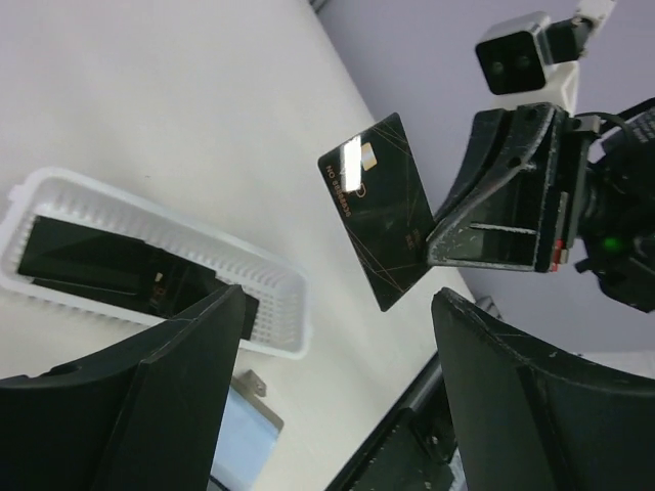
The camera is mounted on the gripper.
Input: If you kept only the pixel columns with index below width / 2, would the part of the white translucent slotted tray located at x=55, y=193 still be visible?
[A] no [B] yes
Output: [B]
Input: Is a small rightward camera yaw a good way to centre the white translucent slotted tray located at x=55, y=193?
[A] no [B] yes
Output: [A]
